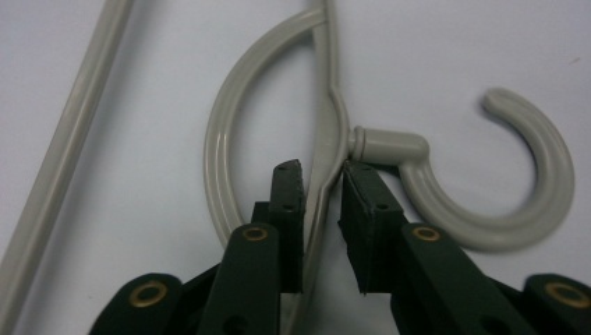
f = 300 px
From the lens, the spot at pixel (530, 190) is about 11 cm away.
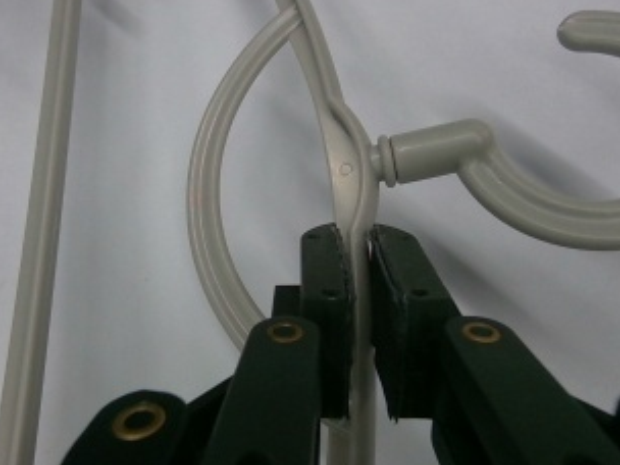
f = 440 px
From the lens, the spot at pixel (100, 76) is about 18 cm away.
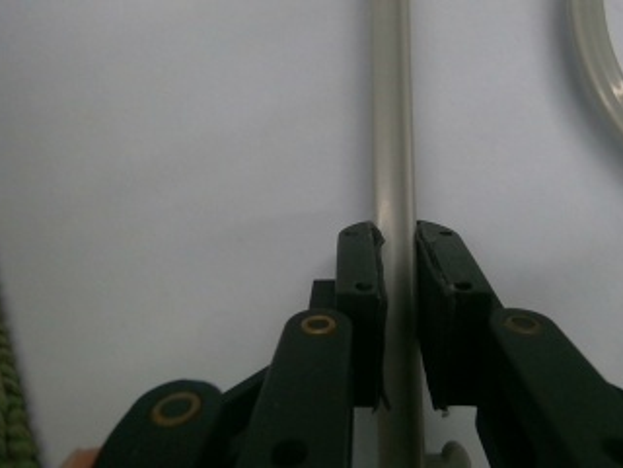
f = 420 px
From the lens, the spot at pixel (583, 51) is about 10 cm away.
